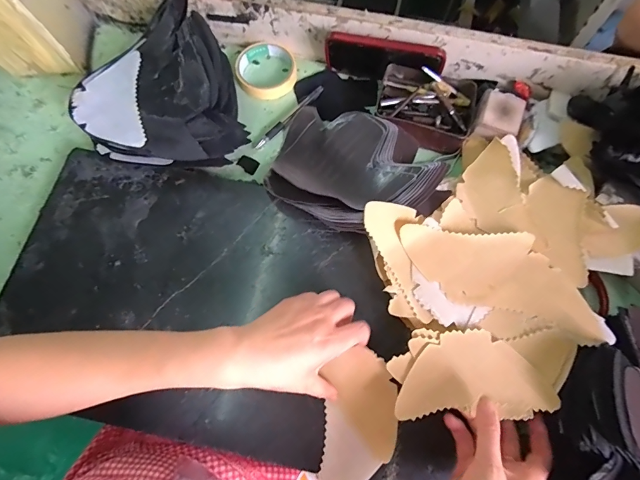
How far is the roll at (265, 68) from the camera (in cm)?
52.9
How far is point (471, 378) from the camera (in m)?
0.346
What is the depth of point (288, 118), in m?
0.505
